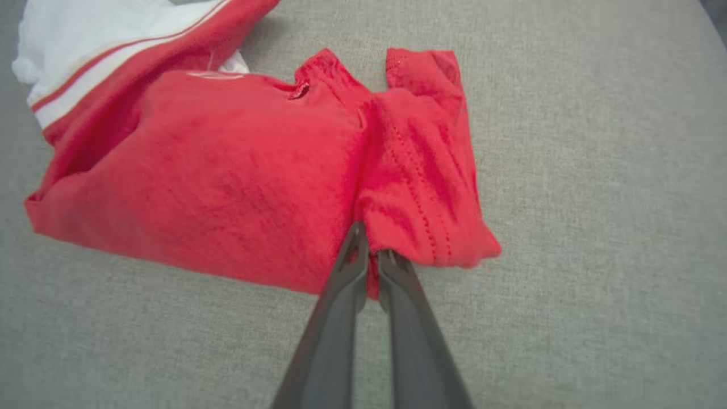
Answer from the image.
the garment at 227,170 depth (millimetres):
122
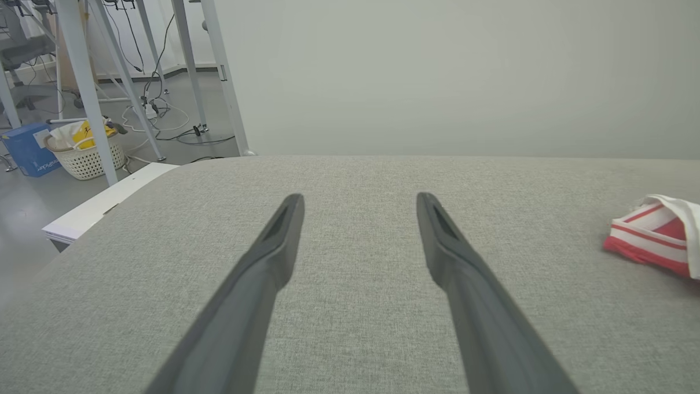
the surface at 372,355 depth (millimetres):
192
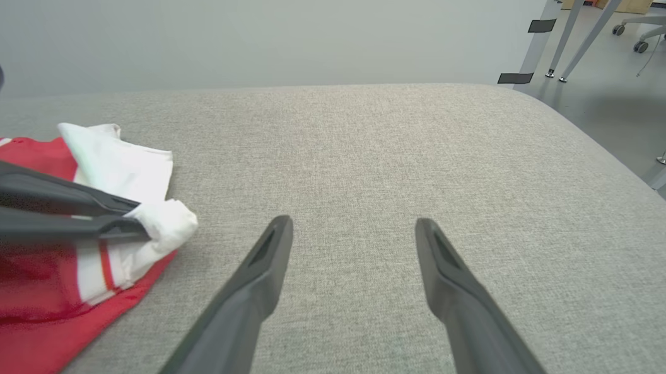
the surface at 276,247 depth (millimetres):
91
